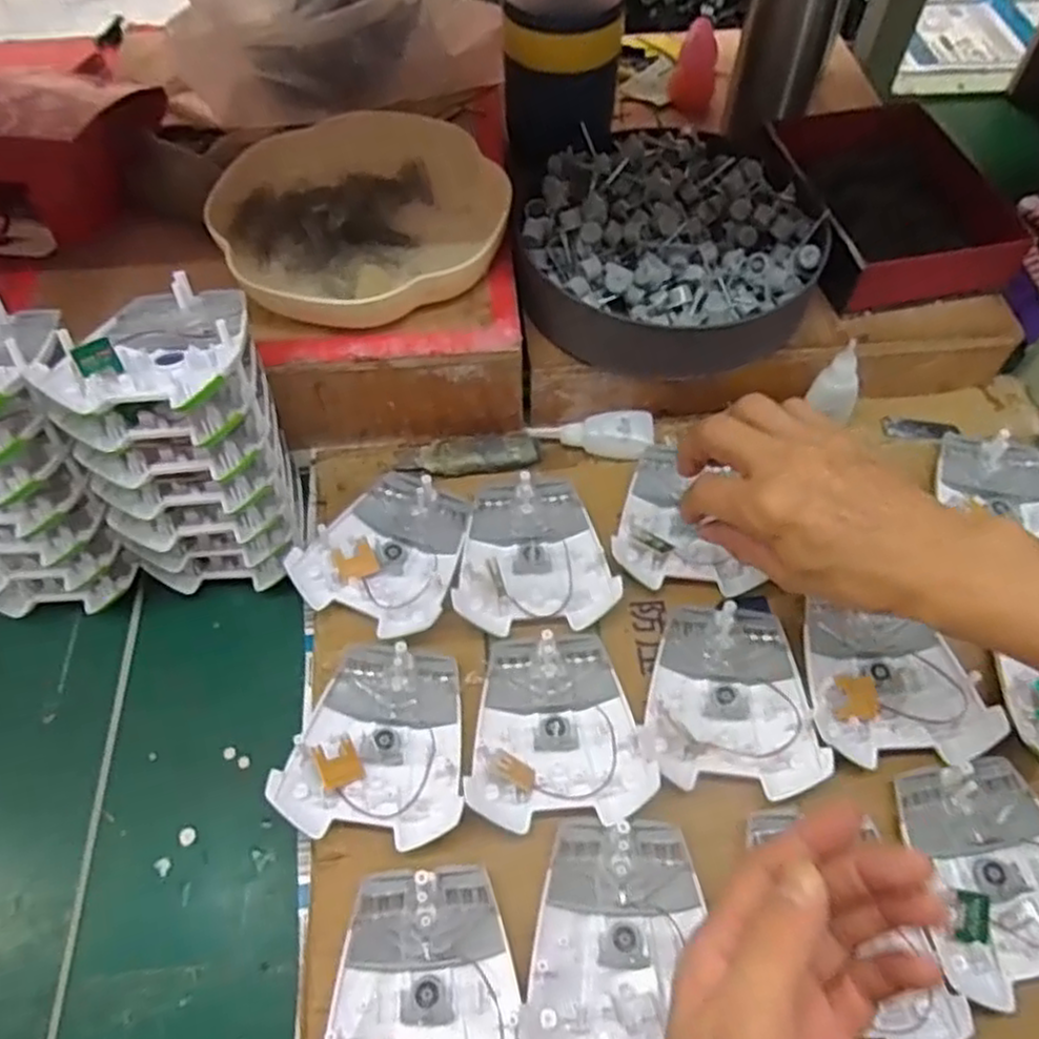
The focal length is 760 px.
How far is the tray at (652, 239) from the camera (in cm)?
54.9
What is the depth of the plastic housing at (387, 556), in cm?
49.4
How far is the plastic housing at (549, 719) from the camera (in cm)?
43.5
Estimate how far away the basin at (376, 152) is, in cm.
53.1
